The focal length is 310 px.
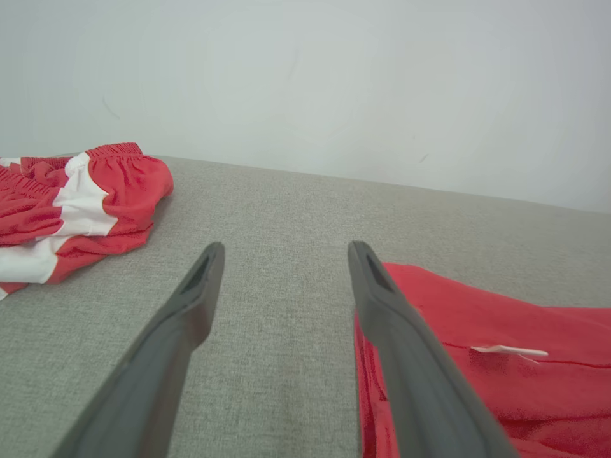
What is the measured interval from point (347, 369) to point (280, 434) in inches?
2.10

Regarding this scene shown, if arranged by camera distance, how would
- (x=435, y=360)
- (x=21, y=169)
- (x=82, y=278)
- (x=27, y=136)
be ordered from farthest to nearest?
(x=27, y=136)
(x=21, y=169)
(x=82, y=278)
(x=435, y=360)

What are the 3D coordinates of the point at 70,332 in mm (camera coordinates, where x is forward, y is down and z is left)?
(173, 63, 144)

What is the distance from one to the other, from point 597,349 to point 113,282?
13.20 inches

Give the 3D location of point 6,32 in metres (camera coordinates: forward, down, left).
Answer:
(0.455, -0.325, 0.489)

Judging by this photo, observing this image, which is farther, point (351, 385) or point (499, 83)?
point (499, 83)

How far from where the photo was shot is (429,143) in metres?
0.592

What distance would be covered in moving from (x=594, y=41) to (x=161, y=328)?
0.762 meters

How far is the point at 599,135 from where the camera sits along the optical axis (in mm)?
601

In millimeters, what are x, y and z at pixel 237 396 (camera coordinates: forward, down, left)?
(161, 92, 37)

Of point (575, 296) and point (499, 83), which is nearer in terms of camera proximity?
point (575, 296)

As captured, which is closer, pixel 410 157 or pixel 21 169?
pixel 21 169

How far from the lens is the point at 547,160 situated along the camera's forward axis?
0.621 meters

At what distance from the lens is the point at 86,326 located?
0.583 feet

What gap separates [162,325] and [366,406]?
0.140 meters

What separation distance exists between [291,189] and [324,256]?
0.433 feet

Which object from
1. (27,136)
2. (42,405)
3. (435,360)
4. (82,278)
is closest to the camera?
(435,360)

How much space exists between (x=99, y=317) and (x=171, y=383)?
15.7cm

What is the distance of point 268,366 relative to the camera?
0.581 feet

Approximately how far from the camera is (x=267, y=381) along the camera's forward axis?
17.1 cm

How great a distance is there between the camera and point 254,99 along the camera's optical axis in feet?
1.756

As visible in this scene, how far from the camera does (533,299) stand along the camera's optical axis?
10.26 inches

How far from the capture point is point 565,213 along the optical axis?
0.453m
